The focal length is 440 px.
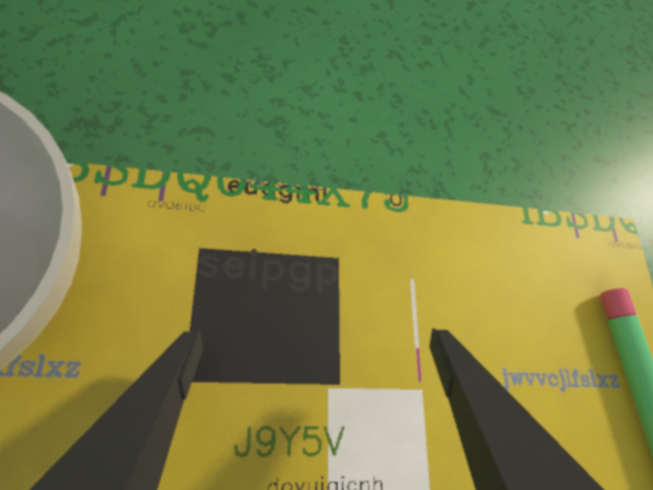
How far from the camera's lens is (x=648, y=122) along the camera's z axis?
0.256 m

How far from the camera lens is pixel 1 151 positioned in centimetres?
15.0

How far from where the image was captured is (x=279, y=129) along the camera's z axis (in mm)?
203

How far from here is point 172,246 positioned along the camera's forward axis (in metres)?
0.171

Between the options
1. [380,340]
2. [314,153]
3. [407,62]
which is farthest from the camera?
[407,62]

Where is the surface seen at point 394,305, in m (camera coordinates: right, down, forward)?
(0.028, 0.025, 0.181)

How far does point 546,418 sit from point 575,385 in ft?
0.068

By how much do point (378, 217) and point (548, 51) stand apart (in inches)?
6.45

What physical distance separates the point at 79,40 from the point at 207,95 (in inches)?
2.46

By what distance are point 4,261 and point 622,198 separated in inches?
11.07

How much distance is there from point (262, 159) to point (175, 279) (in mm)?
65

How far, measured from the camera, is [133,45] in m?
0.204

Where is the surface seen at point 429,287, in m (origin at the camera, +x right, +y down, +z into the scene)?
(0.044, 0.018, 0.187)

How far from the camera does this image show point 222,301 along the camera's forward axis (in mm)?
168

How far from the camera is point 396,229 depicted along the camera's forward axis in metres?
0.194

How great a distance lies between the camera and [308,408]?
0.159 metres

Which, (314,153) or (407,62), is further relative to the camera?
(407,62)

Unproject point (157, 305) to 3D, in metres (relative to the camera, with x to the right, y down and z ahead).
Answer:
(-0.063, 0.023, 0.162)

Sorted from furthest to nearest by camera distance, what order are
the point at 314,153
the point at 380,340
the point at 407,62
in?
the point at 407,62 > the point at 314,153 > the point at 380,340

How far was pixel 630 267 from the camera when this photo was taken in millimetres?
213

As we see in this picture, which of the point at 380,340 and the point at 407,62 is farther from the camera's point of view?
the point at 407,62

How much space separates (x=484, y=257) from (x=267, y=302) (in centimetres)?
10.0
